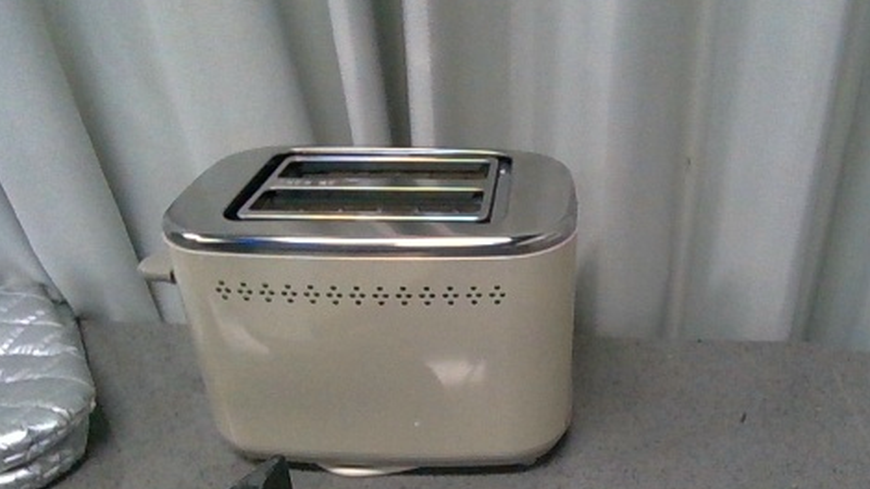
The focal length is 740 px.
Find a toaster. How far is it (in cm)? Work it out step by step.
Pixel: (376, 293)
Edges: (185, 308), (572, 313)
Apparent span = sqrt((572 - 185)^2 + (313 - 308)^2) = 387 px
True span ≈ 23.5 cm
Depth = focal length * true span / apparent span = 740 * 23.5 / 387 = 44.9 cm
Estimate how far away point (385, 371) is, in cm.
45.2
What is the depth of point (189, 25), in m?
0.531
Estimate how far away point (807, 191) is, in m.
0.575
